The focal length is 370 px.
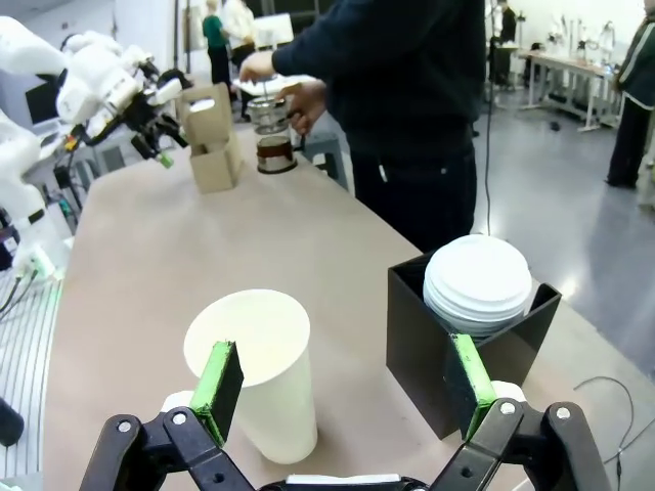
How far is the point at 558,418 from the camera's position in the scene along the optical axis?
0.254 ft

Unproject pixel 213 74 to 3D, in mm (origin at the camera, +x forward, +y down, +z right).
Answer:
(4554, -2481, -1566)

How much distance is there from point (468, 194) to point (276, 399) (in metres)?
0.601

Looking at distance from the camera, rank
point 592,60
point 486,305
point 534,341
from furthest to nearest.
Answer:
point 592,60, point 534,341, point 486,305

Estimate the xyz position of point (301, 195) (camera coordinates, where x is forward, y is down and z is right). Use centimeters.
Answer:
(75.4, -12.0, -5.3)

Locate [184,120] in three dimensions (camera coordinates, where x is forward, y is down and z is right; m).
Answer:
(0.775, -0.308, -0.327)

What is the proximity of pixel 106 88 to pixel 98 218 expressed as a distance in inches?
12.82

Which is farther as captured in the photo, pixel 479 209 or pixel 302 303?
pixel 479 209

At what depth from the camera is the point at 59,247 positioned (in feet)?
2.862

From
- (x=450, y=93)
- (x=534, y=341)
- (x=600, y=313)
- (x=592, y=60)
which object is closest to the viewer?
(x=534, y=341)

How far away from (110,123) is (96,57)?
15.3 cm

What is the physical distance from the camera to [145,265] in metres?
0.609

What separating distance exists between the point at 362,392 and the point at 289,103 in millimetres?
674

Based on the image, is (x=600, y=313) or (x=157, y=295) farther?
(x=600, y=313)

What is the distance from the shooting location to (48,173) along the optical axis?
1979 millimetres

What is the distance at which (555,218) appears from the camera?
2222 millimetres

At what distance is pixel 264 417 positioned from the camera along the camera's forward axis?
0.795 ft

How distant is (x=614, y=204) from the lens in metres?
2.321

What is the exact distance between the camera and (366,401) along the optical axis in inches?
14.62

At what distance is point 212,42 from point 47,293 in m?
4.468

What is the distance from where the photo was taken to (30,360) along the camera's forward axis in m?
0.606

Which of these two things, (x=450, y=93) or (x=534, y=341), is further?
(x=450, y=93)

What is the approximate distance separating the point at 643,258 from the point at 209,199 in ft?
8.261
